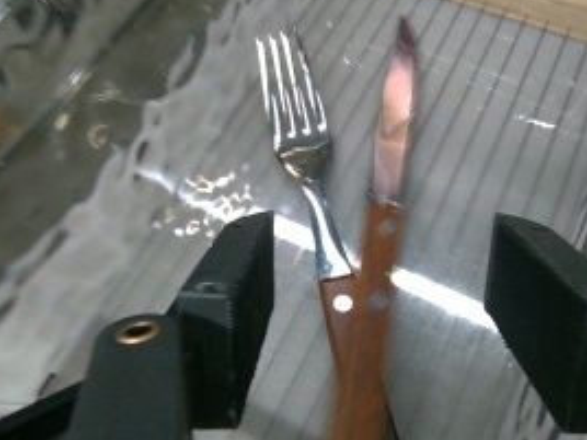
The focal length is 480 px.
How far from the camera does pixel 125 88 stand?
0.702 feet

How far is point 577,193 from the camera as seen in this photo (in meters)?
0.18

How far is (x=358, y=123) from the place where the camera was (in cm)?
20.4

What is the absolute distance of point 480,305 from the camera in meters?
0.17

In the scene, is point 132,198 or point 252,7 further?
point 252,7

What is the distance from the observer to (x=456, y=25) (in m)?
0.22

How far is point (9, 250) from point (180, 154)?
7.6 cm

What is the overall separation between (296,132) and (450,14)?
0.10m

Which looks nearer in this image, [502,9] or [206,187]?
[206,187]

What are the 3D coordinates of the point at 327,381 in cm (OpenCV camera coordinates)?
(1.2, 5.5, 16.3)

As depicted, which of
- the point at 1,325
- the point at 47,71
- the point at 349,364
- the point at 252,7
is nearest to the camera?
the point at 349,364

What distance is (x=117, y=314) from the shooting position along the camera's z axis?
7.27 inches

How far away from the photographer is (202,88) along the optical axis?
0.22 m

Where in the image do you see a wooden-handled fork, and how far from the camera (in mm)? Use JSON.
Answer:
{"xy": [303, 134], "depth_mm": 202}

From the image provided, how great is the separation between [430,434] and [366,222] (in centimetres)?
7.8

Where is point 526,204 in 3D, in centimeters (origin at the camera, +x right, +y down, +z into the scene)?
(9.2, -0.6, 17.9)

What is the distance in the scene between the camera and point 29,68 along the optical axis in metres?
0.21

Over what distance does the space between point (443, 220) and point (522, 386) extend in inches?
2.56
